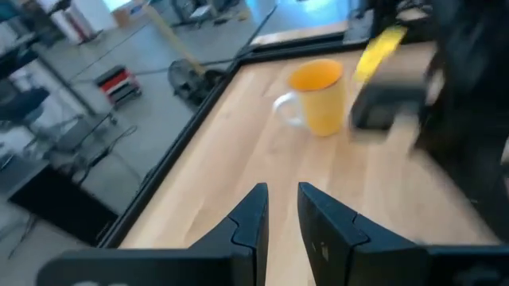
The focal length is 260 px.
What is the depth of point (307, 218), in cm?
9.0
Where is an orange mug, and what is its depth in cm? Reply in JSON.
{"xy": [316, 98], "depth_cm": 36.3}
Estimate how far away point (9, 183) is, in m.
1.33
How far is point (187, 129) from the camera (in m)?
0.56
